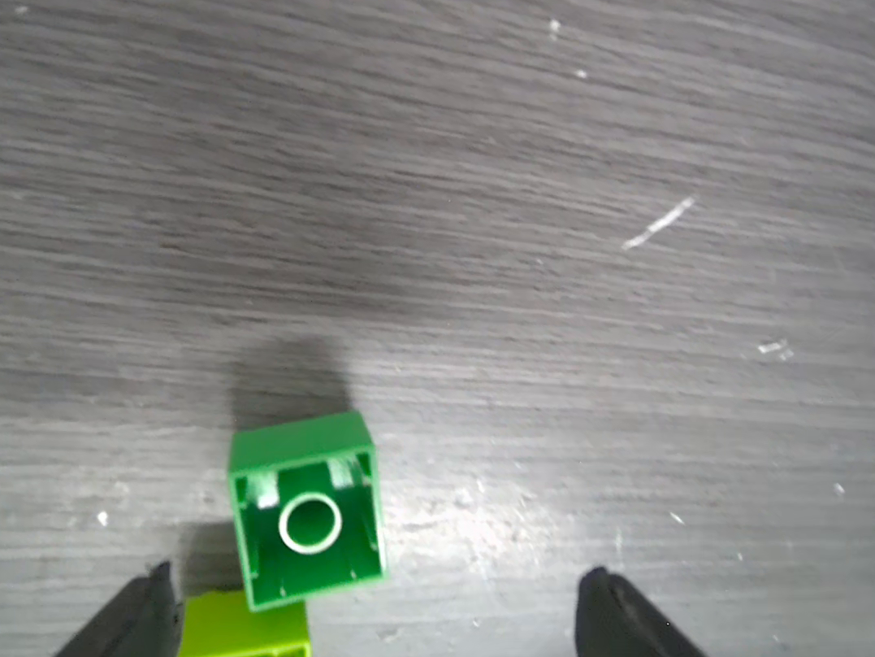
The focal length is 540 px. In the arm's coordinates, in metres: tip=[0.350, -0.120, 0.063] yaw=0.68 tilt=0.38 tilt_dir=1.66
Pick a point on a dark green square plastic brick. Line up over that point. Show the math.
Dark green square plastic brick: pixel (306, 508)
Going straight down, the gripper lands at: (338, 520)
Gap right in the picture ≈ -0.007 m
Gap up in the picture ≈ 0.001 m
Picture right, in the arm's axes = (cos(yaw), sin(yaw)) = (cos(0.68), sin(0.68)) = (0.778, 0.629)
Picture up, in the arm's axes = (-sin(yaw), cos(yaw)) = (-0.629, 0.778)
Move = gap right × picture right + gap up × picture up = -0.007 × (0.778, 0.629) + 0.001 × (-0.629, 0.778) = (-0.006, -0.004) m
Goal = tip + move = (0.350, -0.120) + (-0.006, -0.004) = (0.344, -0.124) m
Distance to move = √((-0.006)² + (-0.004)²) = 0.007 m
Lined up already (within 0.02 m)? 0.007 < 0.02, so yes
